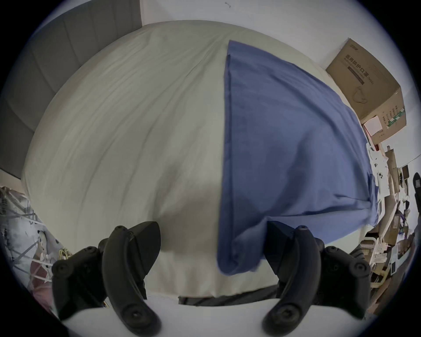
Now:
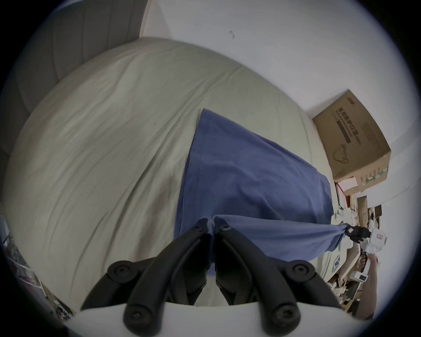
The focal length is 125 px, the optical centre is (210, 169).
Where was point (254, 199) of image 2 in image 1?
[293, 88]
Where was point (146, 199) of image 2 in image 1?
[201, 76]
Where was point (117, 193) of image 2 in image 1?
[172, 77]
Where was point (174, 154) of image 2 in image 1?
[217, 59]
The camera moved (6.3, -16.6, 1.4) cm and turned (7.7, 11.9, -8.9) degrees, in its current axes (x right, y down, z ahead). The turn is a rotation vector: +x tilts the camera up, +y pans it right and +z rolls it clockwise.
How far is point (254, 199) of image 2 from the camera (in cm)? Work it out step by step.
Same point in image 1: (293, 88)
Lens distortion: too large to triangulate
Depth by eye ≈ 21.8 cm
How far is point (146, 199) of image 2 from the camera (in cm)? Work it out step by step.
Same point in image 1: (201, 76)
Lens distortion: too large to triangulate
Depth by eye ≈ 15.8 cm
